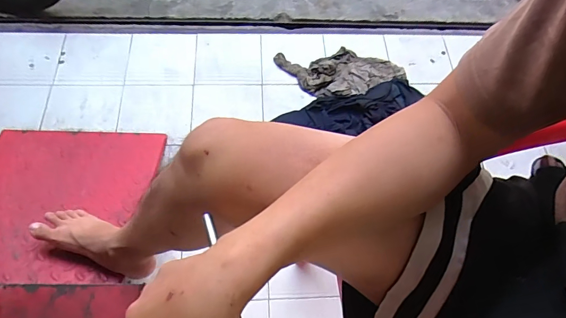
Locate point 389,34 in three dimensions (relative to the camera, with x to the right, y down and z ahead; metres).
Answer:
(0.342, -0.402, 1.228)

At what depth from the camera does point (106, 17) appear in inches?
48.23

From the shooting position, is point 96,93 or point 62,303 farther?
point 96,93

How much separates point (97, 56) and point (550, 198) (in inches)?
46.37

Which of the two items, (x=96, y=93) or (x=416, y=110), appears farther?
(x=96, y=93)

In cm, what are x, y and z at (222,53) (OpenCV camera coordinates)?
(-18.5, -32.3, 116.4)

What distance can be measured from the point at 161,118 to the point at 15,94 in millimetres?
425

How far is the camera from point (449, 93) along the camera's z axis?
330 millimetres

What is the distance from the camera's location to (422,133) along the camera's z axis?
1.037ft

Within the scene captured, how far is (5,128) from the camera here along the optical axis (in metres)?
1.002

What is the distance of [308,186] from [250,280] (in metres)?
0.086

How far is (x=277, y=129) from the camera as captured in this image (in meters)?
0.360

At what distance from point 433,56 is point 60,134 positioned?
1113 millimetres

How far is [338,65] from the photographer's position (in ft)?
3.716

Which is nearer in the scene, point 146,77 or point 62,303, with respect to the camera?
point 62,303

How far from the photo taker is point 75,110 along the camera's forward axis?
102.8 centimetres

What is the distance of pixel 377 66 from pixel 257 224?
3.209 ft

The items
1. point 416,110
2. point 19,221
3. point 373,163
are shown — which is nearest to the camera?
point 373,163

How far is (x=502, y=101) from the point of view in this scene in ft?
0.965

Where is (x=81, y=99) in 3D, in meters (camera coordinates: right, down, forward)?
(-0.561, -0.165, 1.045)

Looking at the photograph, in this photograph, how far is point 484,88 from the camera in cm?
30.2

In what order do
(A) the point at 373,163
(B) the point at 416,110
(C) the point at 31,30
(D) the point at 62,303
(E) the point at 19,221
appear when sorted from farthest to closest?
(C) the point at 31,30 → (E) the point at 19,221 → (D) the point at 62,303 → (B) the point at 416,110 → (A) the point at 373,163

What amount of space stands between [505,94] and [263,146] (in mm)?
196
